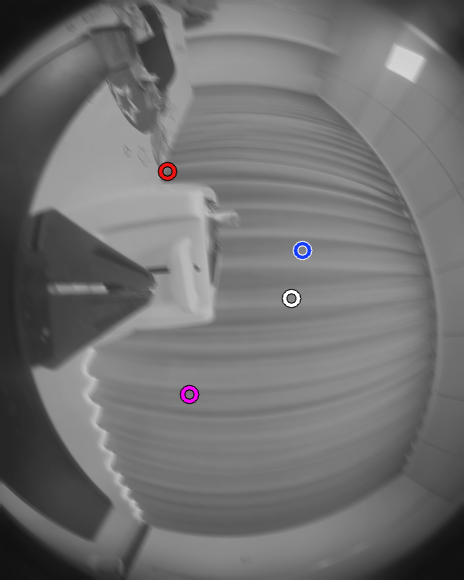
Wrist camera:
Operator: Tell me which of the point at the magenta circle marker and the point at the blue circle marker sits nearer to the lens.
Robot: point at the magenta circle marker
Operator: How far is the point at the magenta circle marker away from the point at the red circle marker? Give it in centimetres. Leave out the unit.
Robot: 142.0
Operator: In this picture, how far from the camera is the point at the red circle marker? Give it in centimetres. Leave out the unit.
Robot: 91.3
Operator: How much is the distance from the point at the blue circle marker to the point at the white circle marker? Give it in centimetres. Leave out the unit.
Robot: 29.2
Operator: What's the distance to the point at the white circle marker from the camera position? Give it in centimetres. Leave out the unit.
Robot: 78.2
